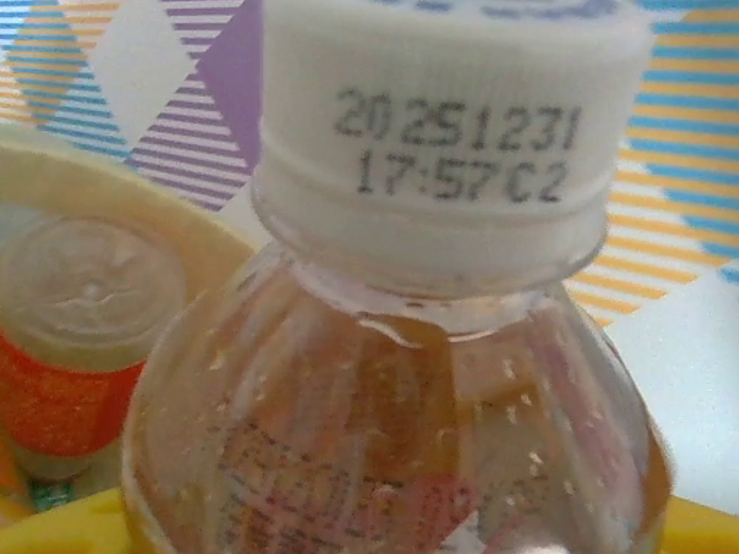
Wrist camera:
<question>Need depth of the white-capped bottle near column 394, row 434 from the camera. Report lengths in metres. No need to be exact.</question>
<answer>0.06 m</answer>
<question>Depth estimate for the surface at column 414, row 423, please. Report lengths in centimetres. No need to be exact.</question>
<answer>6 cm</answer>
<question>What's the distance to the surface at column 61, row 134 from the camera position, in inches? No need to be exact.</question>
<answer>18 in</answer>
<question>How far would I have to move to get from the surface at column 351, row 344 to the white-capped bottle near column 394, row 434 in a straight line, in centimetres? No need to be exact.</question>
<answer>1 cm</answer>
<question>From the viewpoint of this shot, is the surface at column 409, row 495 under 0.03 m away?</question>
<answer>nope</answer>
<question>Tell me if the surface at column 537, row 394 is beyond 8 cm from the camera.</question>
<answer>nope</answer>
